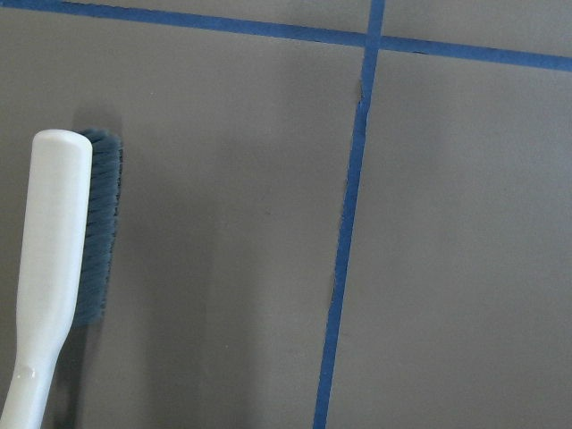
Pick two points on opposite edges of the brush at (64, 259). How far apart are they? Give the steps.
True size ≈ 17.1 cm
Opposite edges: (50, 384), (80, 133)
Apparent size = √((80 − 50)² + (384 − 133)²) = 253 px
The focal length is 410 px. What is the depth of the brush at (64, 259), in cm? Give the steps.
Distance = focal length × true size / apparent size = 410 × 17.1 / 253 = 27.7 cm
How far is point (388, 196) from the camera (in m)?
0.316
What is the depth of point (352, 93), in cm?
31.3
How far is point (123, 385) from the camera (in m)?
0.334
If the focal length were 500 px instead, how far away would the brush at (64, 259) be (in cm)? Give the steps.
Distance = focal length × true size / apparent size = 500 × 17.1 / 253 = 33.8 cm
